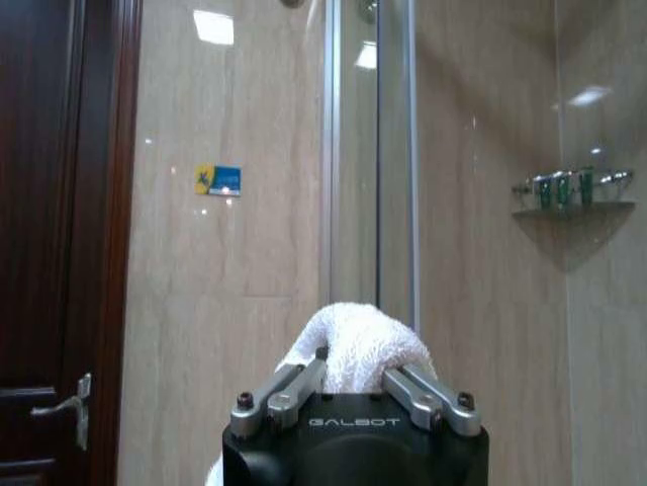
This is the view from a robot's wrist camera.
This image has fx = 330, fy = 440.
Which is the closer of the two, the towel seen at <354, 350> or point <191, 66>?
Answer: the towel seen at <354, 350>
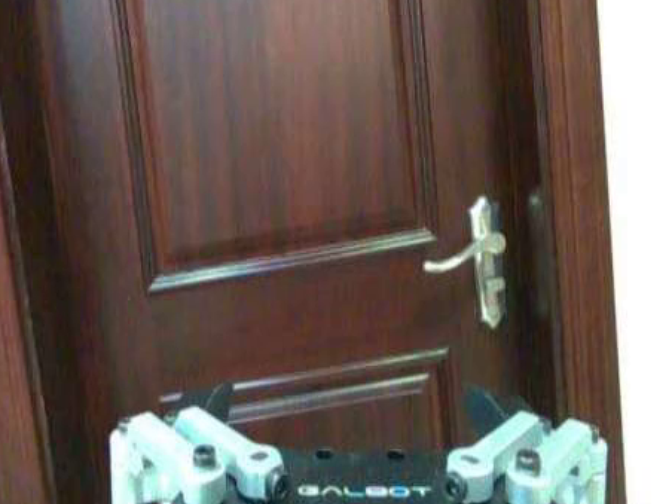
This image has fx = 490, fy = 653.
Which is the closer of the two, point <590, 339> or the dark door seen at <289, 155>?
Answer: point <590, 339>
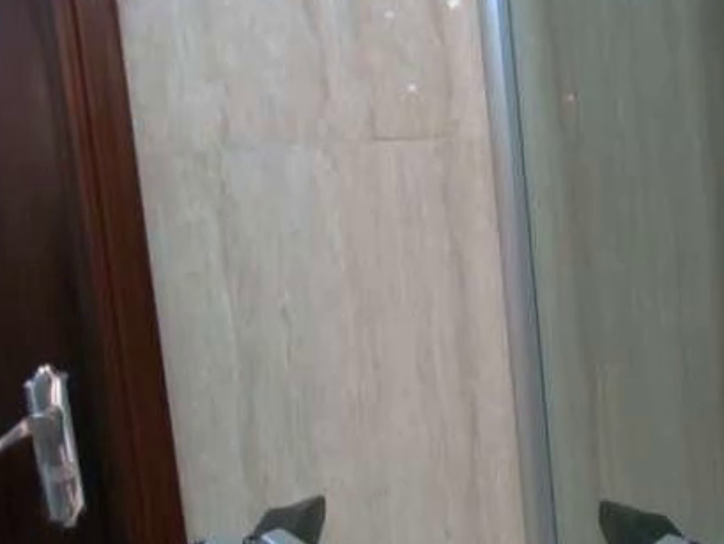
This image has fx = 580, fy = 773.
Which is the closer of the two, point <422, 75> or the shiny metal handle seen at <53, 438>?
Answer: the shiny metal handle seen at <53, 438>
